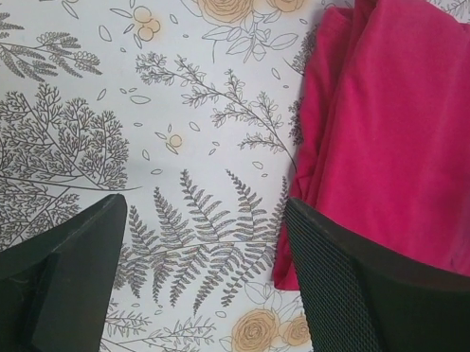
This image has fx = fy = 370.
The red cloth at (407, 152), left or right of the fingertips, and how much? Answer: Right 140 mm
Moving forward 57 mm along where it's aimed, does the hand stay short of the red cloth at (407, 152)? Write 1 for yes and 0 for no. Answer: 1
